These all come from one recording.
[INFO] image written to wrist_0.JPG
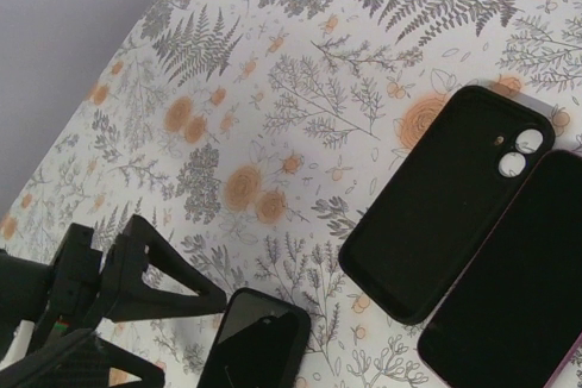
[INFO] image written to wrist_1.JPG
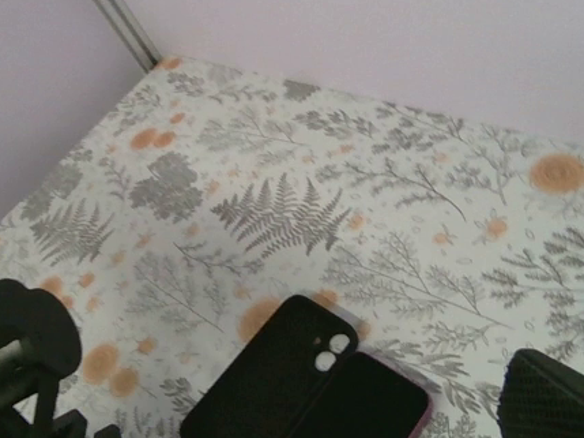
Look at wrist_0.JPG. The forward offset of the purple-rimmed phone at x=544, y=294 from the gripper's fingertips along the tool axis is 148 millimeters.
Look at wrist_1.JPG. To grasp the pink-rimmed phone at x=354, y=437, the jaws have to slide right.
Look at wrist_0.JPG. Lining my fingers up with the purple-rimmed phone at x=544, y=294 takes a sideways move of 94 millimeters right.
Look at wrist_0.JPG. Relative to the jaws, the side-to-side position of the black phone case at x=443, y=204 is 48 millimeters right.
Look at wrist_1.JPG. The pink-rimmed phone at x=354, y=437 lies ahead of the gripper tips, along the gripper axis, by 215 millimeters.
